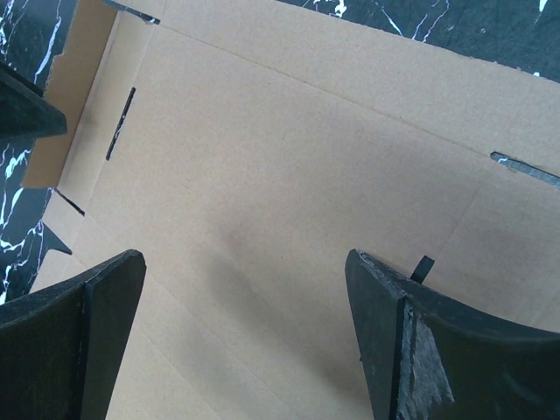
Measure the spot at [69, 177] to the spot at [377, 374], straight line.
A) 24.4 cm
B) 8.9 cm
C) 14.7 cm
A

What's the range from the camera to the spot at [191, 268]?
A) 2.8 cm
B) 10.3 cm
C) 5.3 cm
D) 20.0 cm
D

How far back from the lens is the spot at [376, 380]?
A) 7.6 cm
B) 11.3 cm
B

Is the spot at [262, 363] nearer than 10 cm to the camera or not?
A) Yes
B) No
B

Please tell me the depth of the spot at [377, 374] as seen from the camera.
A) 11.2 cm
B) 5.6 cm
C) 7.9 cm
A

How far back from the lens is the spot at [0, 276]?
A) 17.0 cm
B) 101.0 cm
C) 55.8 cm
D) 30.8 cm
D

